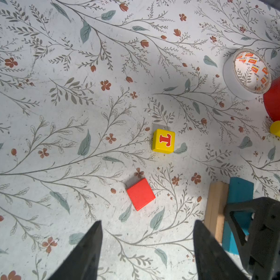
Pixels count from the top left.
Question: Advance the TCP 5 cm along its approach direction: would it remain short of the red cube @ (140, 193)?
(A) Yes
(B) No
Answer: (A)

